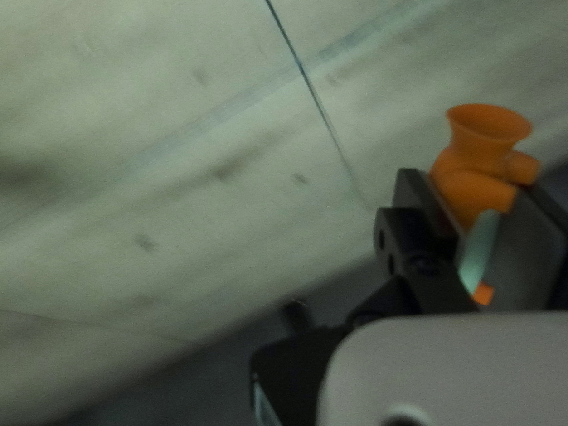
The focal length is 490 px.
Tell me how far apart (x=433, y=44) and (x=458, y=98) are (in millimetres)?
68

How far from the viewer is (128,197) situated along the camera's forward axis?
29.9 centimetres

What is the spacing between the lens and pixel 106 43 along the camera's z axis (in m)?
0.208

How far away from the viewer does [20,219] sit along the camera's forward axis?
10.95 inches

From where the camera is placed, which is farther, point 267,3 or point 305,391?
point 267,3

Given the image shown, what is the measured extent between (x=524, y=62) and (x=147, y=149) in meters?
0.256

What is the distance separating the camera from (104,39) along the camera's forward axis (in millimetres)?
206

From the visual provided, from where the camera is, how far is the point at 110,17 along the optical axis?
0.652 ft

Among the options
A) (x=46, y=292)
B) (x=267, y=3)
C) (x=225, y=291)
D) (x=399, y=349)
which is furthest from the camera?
(x=225, y=291)

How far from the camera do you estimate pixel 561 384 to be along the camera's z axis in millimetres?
72

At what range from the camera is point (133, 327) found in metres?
0.458

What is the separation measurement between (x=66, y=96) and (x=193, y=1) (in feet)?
0.240

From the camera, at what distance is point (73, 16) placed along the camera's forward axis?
0.193 metres

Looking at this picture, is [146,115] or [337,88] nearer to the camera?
[146,115]

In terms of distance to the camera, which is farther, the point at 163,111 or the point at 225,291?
the point at 225,291

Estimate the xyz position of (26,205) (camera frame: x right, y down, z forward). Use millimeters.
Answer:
(-146, -4, 271)

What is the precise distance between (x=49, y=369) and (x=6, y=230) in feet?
0.789

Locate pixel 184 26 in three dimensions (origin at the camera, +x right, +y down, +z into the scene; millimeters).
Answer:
(-44, -83, 215)

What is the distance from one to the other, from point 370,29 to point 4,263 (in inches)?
10.35

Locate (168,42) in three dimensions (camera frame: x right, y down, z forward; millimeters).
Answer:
(-52, -77, 219)

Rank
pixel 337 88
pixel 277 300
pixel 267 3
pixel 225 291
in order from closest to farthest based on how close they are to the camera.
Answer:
pixel 267 3
pixel 337 88
pixel 225 291
pixel 277 300

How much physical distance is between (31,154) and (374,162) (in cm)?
23.5

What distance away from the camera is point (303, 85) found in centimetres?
27.5
